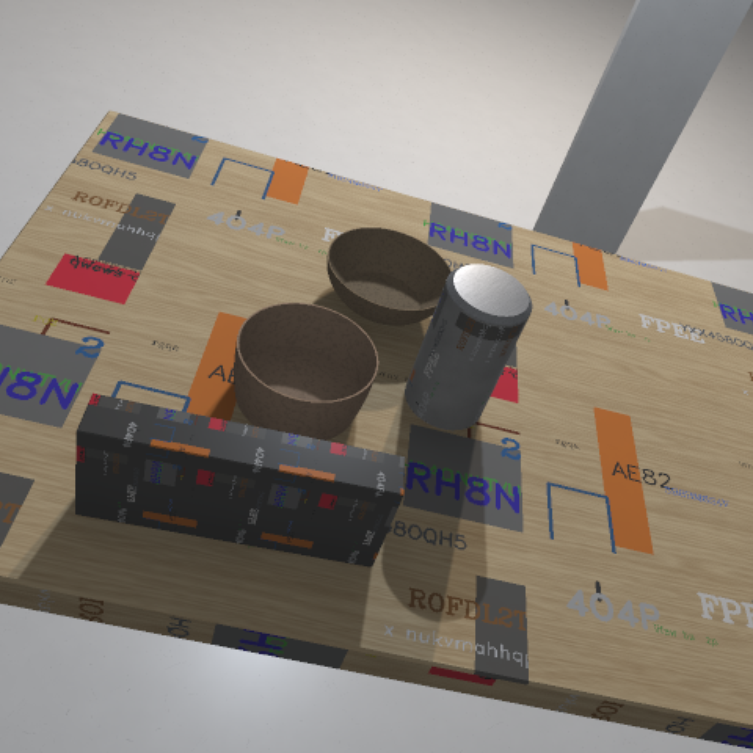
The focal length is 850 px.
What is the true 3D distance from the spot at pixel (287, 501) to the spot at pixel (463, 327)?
17.9 centimetres.
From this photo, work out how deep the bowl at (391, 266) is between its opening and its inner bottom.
3.5 centimetres.
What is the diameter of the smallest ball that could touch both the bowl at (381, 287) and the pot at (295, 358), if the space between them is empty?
4.1 centimetres.
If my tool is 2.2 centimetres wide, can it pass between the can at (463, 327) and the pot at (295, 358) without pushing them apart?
Yes.
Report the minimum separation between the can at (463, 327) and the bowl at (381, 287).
3.6 centimetres.
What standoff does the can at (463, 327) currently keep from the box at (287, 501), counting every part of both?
11.3 centimetres.
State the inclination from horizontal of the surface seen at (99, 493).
90°.
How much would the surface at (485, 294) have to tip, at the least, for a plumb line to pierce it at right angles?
0°.
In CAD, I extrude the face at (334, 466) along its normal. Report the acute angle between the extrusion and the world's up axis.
0°.
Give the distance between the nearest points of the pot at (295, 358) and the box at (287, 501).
5.8 centimetres.
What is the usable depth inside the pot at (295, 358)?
4.2 centimetres.
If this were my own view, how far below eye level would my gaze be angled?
43°.
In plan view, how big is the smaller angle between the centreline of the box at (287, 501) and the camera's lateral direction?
3°.
